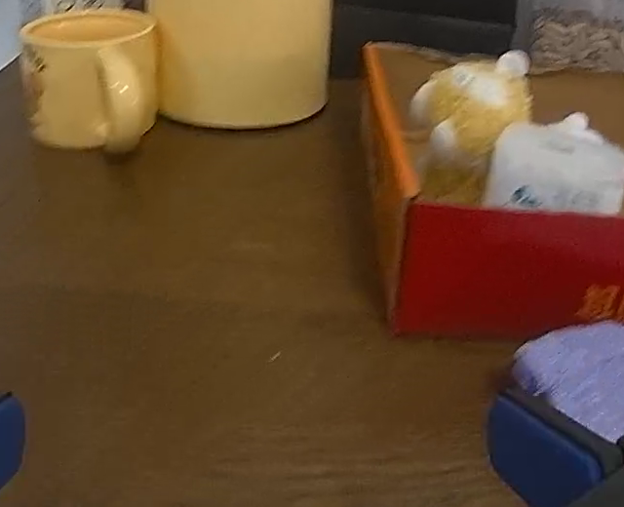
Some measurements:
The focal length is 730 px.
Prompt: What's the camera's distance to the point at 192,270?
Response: roughly 14.5 in

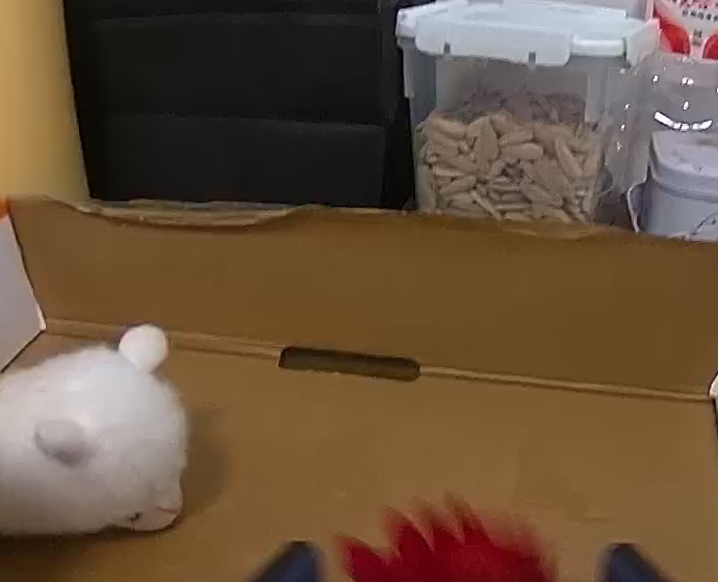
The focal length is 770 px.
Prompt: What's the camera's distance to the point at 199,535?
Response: roughly 9.5 in

